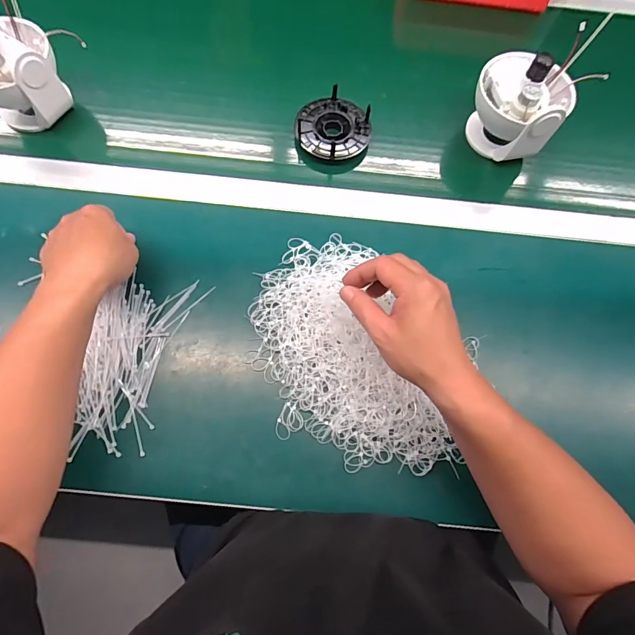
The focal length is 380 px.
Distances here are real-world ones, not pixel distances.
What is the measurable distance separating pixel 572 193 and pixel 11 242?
2.315 ft

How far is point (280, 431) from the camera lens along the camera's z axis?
40.7cm

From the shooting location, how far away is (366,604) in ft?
0.785

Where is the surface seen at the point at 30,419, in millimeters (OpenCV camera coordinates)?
(-225, 80, 300)

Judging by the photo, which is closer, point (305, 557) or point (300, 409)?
point (305, 557)

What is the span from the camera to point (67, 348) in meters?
0.327

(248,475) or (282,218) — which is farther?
(282,218)

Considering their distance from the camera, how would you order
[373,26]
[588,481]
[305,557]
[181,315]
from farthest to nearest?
[373,26] → [181,315] → [588,481] → [305,557]

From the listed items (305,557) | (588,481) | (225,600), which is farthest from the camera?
(588,481)

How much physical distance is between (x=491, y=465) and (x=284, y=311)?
0.817 feet

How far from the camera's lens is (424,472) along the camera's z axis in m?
0.398

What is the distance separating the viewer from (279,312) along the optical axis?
43.3 centimetres

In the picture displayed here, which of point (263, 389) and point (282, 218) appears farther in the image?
point (282, 218)

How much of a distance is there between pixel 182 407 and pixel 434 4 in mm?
740

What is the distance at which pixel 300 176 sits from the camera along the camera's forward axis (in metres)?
0.536

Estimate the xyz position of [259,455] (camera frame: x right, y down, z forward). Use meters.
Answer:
(-0.061, 0.144, 0.402)

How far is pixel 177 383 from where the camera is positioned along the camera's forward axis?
419 millimetres

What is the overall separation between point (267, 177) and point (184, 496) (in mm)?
411

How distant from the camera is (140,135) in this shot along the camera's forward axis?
1.668 ft

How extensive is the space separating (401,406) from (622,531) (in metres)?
0.196

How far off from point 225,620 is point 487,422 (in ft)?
0.740

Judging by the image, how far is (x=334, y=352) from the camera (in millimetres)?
410

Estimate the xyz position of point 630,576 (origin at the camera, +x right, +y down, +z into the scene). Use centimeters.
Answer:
(23.4, 19.3, 28.6)
